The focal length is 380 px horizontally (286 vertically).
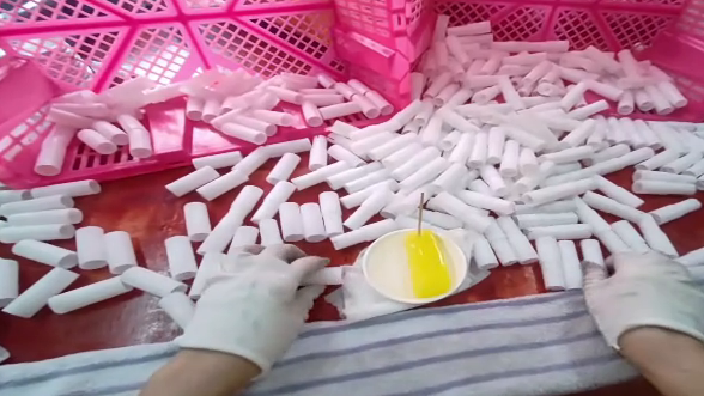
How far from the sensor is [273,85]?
57.6cm

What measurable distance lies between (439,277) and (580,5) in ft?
2.006

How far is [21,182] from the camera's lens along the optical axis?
49.0cm

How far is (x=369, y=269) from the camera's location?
1.208 ft

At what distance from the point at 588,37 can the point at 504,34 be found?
0.143 metres

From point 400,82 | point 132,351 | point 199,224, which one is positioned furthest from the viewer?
point 400,82

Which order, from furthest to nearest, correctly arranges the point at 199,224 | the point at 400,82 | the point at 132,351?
1. the point at 400,82
2. the point at 199,224
3. the point at 132,351

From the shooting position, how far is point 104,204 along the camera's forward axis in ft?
1.616

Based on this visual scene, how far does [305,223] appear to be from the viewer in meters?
0.423

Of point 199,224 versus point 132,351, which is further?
point 199,224

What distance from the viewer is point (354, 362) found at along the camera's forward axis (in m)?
0.319

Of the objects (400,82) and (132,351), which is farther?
(400,82)

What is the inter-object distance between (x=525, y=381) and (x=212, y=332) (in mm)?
249

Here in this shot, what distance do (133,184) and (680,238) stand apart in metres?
0.656

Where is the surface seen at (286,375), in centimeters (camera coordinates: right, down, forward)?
(-5.0, 19.3, 32.4)

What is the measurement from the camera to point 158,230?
1.489ft

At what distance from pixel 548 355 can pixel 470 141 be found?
1.068ft

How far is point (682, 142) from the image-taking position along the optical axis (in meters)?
0.469

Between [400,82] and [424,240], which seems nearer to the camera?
[424,240]

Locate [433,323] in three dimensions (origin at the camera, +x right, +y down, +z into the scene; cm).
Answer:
(7.5, 15.0, 33.1)

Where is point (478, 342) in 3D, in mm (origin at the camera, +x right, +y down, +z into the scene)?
(111, 166, 312)

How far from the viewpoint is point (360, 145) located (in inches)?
18.90

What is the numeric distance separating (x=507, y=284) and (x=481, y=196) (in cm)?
12.8
